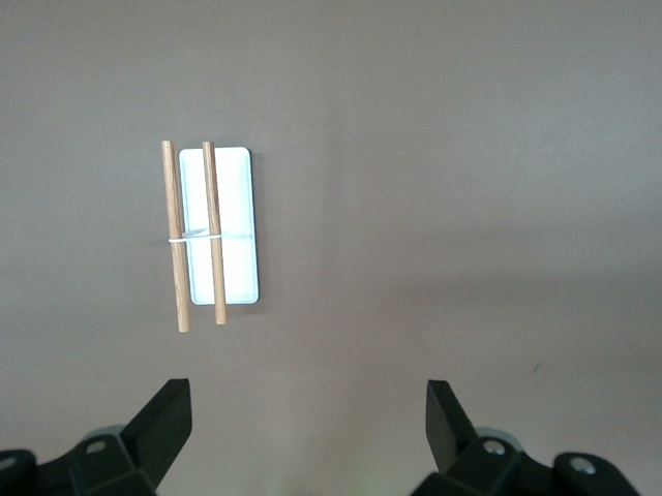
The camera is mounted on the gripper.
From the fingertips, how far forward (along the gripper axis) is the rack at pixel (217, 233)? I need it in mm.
363 mm
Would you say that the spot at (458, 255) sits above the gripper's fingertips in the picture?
Yes
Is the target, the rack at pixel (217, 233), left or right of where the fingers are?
Left
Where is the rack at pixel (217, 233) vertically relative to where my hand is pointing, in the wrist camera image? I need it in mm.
Up: 56 mm
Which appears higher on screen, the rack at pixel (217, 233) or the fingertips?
The rack at pixel (217, 233)
